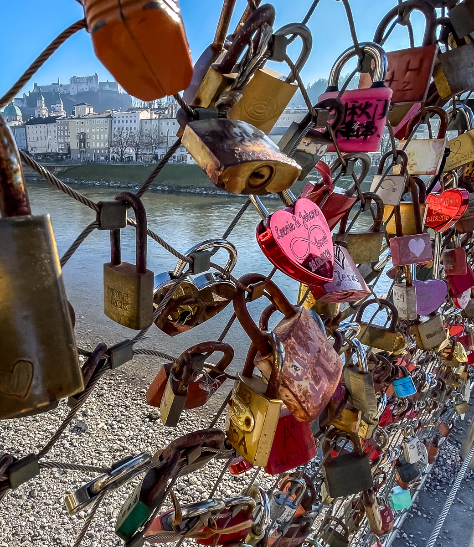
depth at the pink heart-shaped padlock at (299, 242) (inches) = 10.7
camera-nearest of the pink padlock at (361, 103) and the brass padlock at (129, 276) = brass padlock
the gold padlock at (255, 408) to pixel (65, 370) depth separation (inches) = 3.4
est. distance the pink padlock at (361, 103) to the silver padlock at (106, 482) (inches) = 10.3
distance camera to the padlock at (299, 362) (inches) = 11.0
